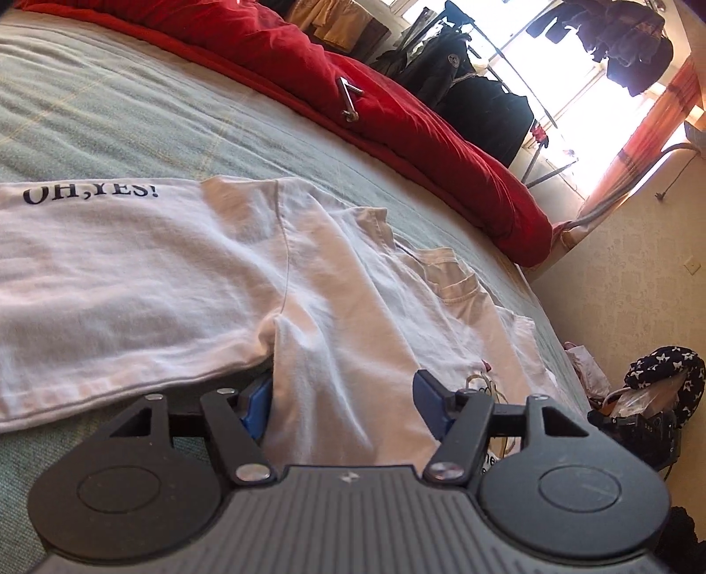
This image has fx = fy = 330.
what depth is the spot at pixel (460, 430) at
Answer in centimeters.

7.5

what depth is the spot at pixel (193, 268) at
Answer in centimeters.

16.2

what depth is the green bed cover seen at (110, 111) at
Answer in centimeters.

19.8

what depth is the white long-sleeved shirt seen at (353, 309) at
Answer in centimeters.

20.7

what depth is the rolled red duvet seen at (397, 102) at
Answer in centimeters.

60.7

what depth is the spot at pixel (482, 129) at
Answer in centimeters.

160.7

